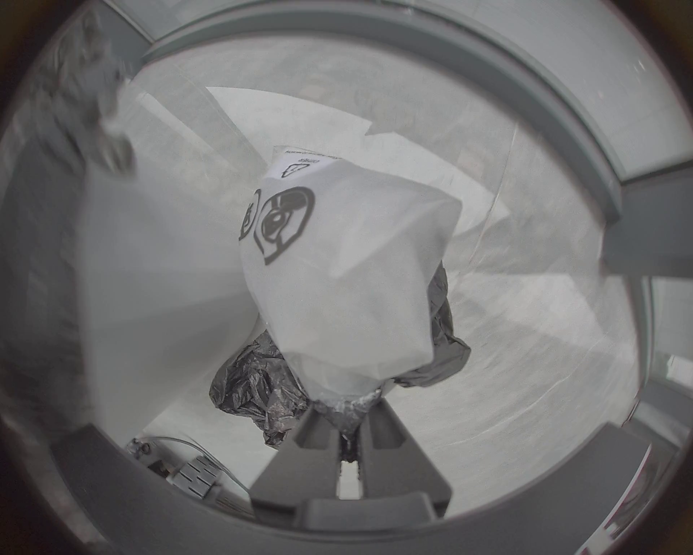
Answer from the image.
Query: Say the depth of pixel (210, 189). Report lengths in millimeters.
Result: 192 mm
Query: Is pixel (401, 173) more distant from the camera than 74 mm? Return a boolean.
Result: True
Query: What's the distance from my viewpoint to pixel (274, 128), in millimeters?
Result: 184 mm
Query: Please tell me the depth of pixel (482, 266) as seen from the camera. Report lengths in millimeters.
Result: 184 mm
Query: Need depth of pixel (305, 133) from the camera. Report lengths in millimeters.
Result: 183 mm
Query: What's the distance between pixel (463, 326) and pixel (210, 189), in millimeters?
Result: 347 mm
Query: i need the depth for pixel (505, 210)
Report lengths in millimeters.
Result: 174 mm
